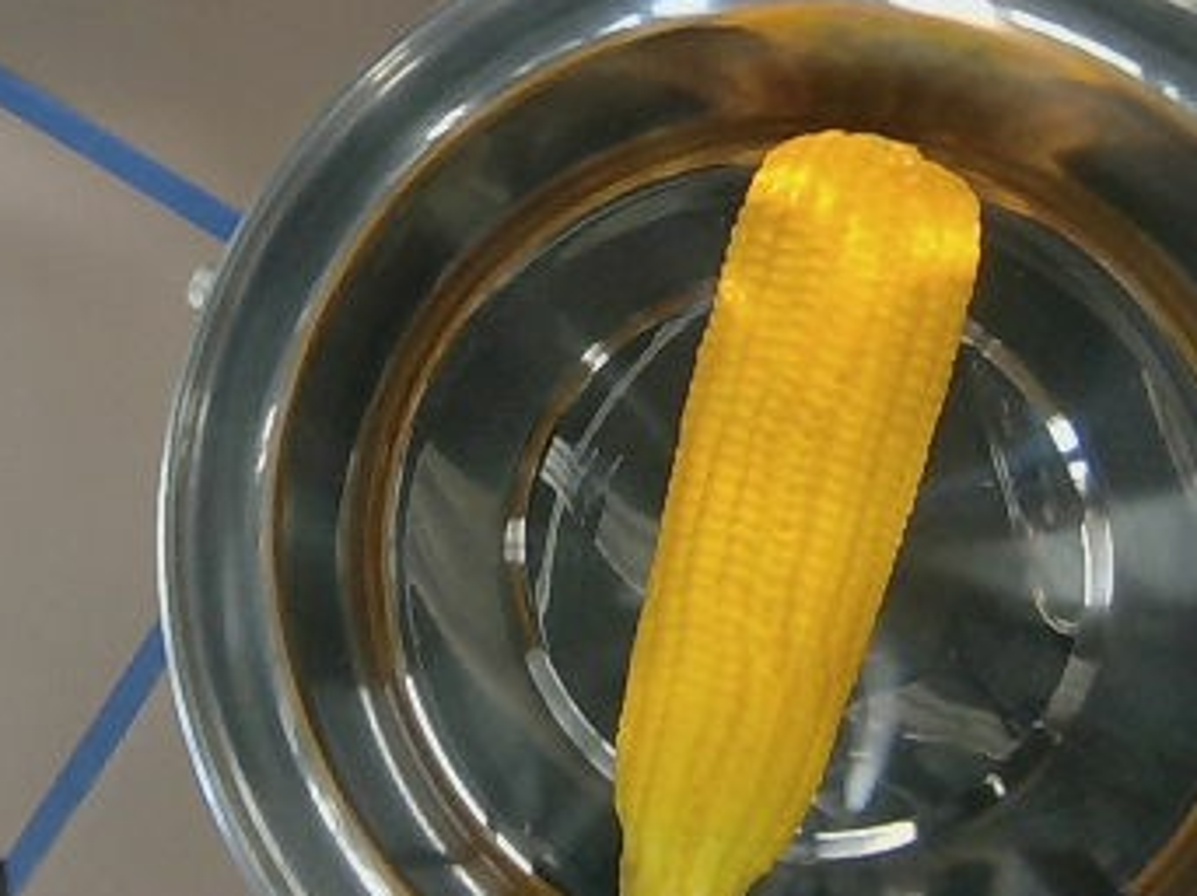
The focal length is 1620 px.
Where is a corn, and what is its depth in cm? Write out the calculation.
Position in the image: (827, 348)
Edge pixels: (661, 533), (880, 596)
Apparent size = sqrt((880 - 661)^2 + (596 - 533)^2) = 228 px
True size: about 4.5 cm
Distance from the camera = focal length * true size / apparent size = 1620 * 4.5 / 228 = 32.0 cm
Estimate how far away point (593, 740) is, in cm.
36.5
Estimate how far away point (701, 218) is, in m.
0.378
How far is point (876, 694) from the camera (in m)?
0.355
